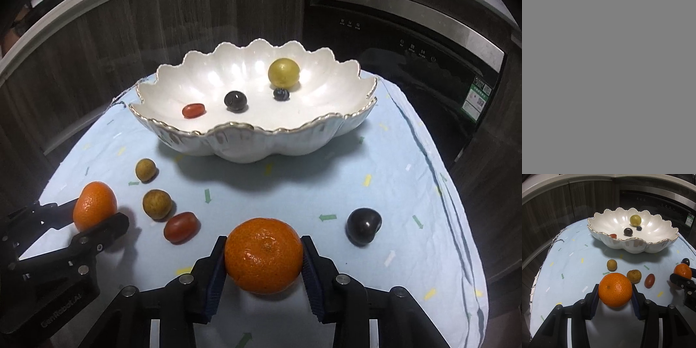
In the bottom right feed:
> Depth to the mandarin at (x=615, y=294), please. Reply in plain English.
The estimated depth of the mandarin at (x=615, y=294) from the camera is 8.7 cm.
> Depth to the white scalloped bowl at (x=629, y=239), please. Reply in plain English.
The estimated depth of the white scalloped bowl at (x=629, y=239) from the camera is 13.4 cm.
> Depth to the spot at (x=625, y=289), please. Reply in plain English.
The estimated depth of the spot at (x=625, y=289) from the camera is 9.0 cm.
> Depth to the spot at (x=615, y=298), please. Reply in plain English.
The estimated depth of the spot at (x=615, y=298) from the camera is 8.5 cm.
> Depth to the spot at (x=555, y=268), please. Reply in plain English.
The estimated depth of the spot at (x=555, y=268) from the camera is 18.5 cm.
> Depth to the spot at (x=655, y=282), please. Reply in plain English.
The estimated depth of the spot at (x=655, y=282) from the camera is 14.3 cm.
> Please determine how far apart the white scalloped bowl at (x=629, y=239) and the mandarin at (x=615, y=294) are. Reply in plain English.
Between the white scalloped bowl at (x=629, y=239) and the mandarin at (x=615, y=294), the distance is 9.2 cm.
